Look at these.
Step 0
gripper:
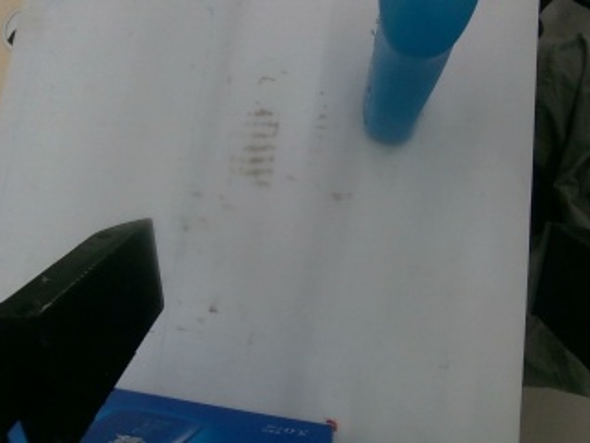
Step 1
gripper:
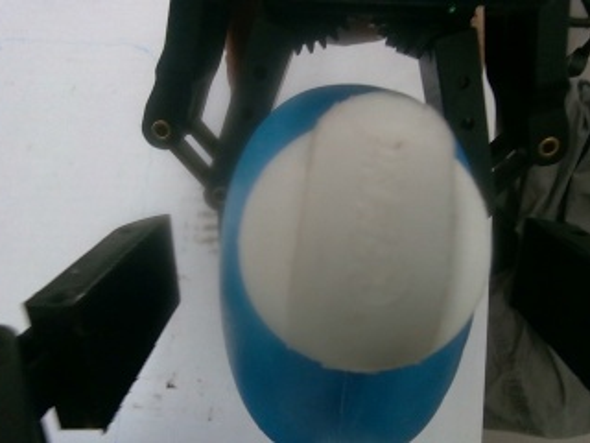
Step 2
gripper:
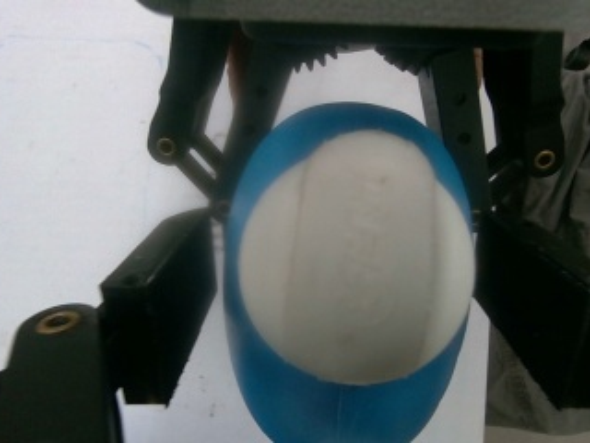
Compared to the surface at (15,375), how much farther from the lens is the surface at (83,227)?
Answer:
286mm.
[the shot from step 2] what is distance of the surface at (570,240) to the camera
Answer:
441mm.
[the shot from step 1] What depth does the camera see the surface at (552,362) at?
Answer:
402mm.
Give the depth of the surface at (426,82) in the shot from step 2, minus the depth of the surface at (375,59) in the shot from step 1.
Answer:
-280mm.
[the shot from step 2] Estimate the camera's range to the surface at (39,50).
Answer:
378mm.
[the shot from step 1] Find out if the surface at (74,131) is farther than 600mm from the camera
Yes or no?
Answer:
No.
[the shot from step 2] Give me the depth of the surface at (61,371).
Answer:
72mm.
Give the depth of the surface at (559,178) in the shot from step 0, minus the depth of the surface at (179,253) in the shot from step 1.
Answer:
101mm.
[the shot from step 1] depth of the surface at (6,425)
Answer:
64mm.
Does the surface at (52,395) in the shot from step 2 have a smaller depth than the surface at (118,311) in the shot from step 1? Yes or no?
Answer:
Yes.
